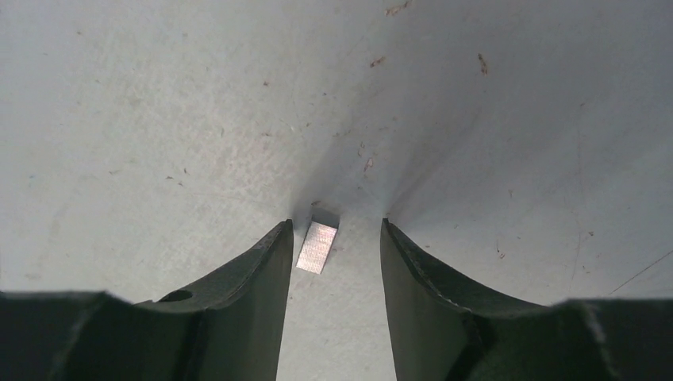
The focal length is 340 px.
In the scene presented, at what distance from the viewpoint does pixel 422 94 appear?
127 millimetres

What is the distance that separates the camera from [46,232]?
0.17 metres

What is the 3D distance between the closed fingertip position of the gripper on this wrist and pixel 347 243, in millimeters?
12

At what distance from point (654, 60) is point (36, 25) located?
0.730 ft

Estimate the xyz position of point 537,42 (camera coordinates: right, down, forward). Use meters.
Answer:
(0.068, -0.051, 0.117)

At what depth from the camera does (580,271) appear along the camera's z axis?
0.15 metres

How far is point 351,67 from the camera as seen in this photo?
0.410 ft

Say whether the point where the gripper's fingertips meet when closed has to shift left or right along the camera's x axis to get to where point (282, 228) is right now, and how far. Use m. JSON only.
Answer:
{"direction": "left", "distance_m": 0.020}

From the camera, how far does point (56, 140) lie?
146 millimetres

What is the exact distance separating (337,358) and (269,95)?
14.4 centimetres

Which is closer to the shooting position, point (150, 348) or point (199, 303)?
point (150, 348)

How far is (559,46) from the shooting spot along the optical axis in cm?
11.7

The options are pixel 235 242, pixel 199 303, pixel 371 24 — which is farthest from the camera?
pixel 235 242

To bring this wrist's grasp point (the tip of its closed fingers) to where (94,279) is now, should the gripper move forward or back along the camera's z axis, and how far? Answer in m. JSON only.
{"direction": "forward", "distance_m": 0.029}

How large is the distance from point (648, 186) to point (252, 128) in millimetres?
160

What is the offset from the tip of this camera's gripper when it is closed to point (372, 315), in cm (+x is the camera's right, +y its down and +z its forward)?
(1.9, 4.7, 2.5)

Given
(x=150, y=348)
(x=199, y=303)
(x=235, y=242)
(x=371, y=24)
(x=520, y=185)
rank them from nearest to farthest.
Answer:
1. (x=150, y=348)
2. (x=199, y=303)
3. (x=371, y=24)
4. (x=520, y=185)
5. (x=235, y=242)

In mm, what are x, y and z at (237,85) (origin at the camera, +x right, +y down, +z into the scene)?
(-39, -40, 131)

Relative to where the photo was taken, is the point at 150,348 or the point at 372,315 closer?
the point at 150,348

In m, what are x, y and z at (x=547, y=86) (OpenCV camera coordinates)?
(0.075, -0.037, 0.123)

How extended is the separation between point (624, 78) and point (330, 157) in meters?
0.11

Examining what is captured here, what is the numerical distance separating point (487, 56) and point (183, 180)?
0.13m

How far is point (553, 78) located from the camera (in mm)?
121

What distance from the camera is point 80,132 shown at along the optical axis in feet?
0.47

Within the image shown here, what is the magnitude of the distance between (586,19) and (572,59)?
13mm

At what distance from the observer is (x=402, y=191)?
0.14 m
